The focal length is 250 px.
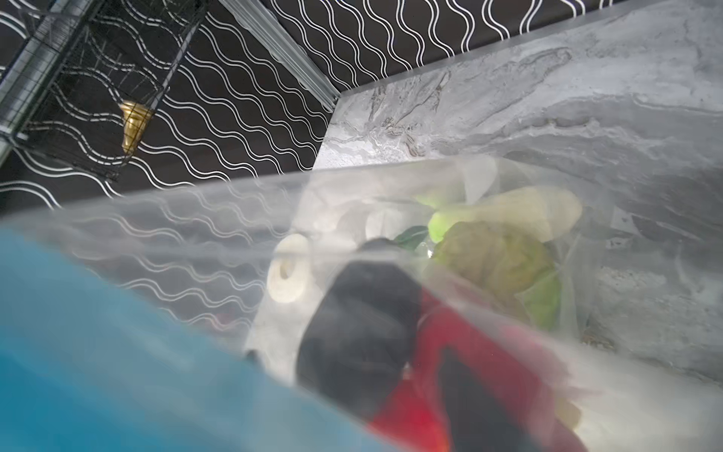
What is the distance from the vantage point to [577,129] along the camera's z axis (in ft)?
0.856

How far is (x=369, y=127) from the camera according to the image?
47.7 cm

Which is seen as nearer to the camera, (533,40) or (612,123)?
(612,123)

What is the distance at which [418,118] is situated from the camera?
408 mm

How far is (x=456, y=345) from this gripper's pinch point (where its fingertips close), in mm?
144

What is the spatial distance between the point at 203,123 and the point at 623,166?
1.888 feet

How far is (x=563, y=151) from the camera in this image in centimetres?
26.2

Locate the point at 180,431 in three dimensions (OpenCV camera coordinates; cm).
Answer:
(-12.6, 15.0, 19.1)

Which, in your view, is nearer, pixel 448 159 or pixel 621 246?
pixel 621 246

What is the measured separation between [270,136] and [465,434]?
56.9cm

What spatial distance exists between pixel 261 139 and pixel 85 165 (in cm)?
27.6

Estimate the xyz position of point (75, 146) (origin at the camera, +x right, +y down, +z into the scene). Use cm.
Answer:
(-37.9, -9.4, 35.1)

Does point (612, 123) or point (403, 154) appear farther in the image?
point (403, 154)

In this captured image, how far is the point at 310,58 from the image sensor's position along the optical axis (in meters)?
0.566

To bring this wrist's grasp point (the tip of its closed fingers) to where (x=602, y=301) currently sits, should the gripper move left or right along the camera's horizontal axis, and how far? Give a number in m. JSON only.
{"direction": "right", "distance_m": 0.209}

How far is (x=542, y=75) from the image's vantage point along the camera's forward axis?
303mm

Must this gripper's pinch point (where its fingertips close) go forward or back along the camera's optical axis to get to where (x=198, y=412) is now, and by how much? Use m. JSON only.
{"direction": "forward", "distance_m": 0.116}

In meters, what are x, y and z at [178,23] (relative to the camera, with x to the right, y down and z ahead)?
(-0.284, -0.307, 0.423)

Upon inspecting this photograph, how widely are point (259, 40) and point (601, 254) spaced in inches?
24.60

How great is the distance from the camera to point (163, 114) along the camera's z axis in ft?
1.374

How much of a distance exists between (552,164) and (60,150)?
60.9cm

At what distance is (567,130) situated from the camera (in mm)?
266

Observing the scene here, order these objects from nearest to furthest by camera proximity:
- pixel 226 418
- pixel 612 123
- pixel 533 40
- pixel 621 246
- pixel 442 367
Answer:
1. pixel 226 418
2. pixel 442 367
3. pixel 621 246
4. pixel 612 123
5. pixel 533 40

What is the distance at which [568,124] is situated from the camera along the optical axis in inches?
10.55

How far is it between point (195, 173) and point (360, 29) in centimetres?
38.7

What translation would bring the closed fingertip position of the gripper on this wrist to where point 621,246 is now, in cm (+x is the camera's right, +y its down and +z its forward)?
(22.9, -2.9, 11.7)

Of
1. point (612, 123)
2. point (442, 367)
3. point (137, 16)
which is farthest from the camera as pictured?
point (137, 16)
